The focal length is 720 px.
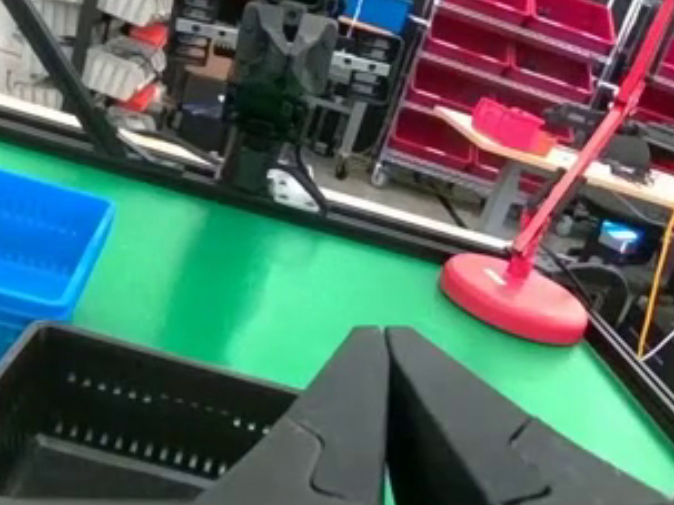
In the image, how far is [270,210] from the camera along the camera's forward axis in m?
0.75

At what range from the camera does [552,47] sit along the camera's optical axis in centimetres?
392.6

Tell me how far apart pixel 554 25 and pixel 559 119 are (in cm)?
80.8

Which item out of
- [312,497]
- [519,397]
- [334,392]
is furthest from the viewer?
[519,397]

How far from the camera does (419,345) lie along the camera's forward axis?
0.10 meters

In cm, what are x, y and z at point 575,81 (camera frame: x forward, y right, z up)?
(402.7, 131.0, 94.7)

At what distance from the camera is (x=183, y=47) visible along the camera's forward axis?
565 millimetres

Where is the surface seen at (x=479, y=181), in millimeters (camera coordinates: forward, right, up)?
(4315, 836, 422)

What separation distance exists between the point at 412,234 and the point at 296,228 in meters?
0.14

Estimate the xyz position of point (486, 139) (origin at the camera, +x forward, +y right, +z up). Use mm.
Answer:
(2564, 521, 400)

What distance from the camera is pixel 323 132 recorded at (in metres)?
4.41

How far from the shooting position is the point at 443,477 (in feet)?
0.24

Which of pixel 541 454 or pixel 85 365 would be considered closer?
pixel 541 454

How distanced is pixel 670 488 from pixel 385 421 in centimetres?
50.3

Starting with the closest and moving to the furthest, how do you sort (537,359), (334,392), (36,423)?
(334,392) < (36,423) < (537,359)

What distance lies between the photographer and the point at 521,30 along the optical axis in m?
3.91

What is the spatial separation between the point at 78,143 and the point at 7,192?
0.29m

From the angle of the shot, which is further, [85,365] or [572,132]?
[572,132]

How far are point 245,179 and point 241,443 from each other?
456 millimetres

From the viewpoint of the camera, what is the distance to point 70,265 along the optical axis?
0.47 metres

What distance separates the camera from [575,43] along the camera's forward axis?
391.2 cm

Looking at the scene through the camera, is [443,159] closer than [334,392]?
No
